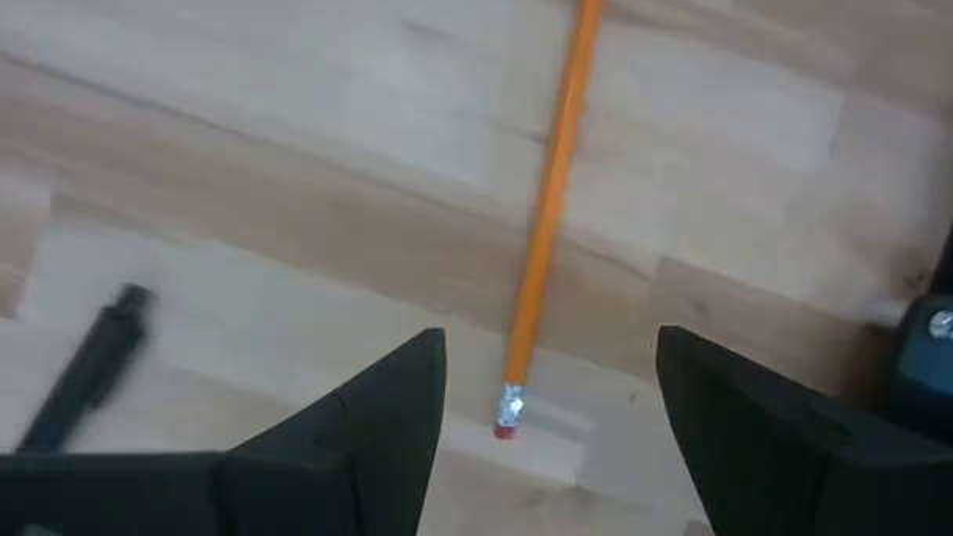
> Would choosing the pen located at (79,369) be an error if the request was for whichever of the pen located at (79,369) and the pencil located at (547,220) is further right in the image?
Yes
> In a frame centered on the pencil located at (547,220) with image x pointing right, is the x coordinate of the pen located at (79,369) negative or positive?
Negative
